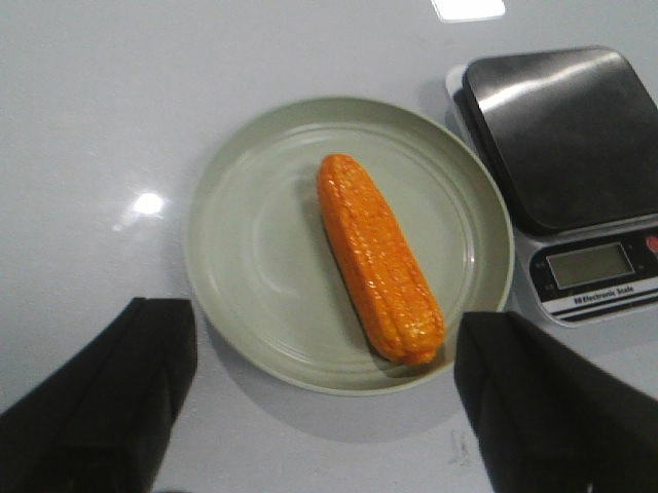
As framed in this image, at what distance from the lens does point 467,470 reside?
27.7 cm

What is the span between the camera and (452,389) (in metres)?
0.294

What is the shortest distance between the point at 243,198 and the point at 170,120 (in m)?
0.086

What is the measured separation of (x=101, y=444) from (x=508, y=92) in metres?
0.339

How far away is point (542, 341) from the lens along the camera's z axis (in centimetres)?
9.1

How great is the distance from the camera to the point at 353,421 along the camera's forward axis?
27.9 cm

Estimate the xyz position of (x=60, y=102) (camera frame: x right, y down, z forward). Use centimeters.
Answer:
(-18.2, -8.2, 34.4)

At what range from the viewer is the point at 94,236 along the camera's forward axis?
1.000ft

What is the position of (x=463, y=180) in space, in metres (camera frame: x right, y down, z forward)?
(0.088, -0.029, 0.335)

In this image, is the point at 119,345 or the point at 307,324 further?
the point at 307,324

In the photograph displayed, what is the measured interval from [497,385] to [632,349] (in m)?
0.289

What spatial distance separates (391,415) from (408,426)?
0.037ft

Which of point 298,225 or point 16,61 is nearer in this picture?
point 298,225

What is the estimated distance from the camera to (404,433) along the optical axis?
28.1cm

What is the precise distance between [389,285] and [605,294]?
141mm

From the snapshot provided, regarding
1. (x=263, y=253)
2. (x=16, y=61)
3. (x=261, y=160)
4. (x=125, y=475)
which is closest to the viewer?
(x=125, y=475)

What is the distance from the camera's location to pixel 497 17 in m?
0.437

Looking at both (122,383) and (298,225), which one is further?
(298,225)

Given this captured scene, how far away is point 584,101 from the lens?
35.3cm

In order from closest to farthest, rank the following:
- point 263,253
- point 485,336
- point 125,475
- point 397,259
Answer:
point 125,475, point 485,336, point 397,259, point 263,253

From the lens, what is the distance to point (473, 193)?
33.0 cm

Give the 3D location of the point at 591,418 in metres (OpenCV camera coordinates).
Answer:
(0.038, 0.028, 0.074)

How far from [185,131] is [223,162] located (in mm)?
52
